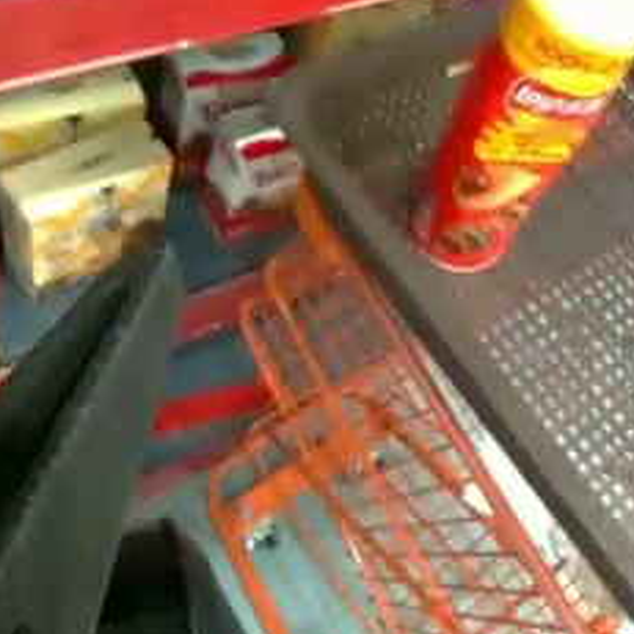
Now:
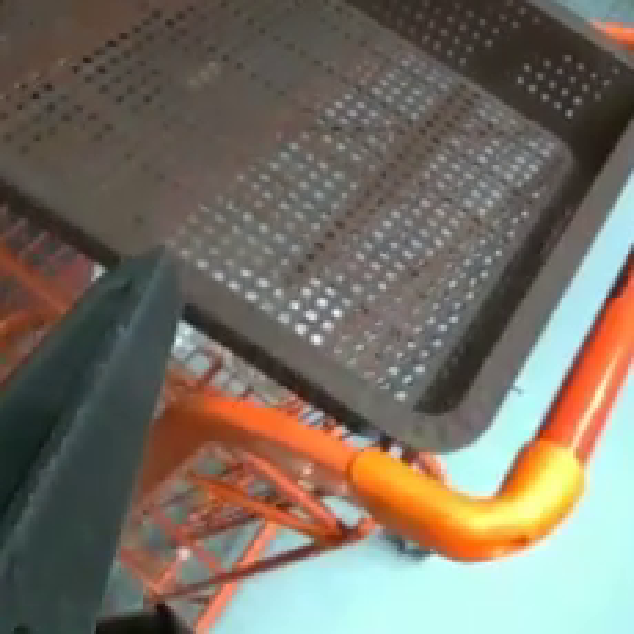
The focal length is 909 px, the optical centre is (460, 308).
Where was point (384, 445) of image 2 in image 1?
out of view
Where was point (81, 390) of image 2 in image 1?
on the gripper
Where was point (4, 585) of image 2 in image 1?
on the gripper
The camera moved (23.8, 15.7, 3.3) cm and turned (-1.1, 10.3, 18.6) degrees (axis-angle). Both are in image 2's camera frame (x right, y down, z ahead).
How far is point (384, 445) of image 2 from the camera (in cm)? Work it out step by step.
In image 1: out of view, so can't triangulate
Depth by eye ≈ 40.5 cm
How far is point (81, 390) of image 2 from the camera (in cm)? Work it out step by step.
In image 1: it moves with the camera, so can't triangulate
Depth by eye ≈ 9.3 cm
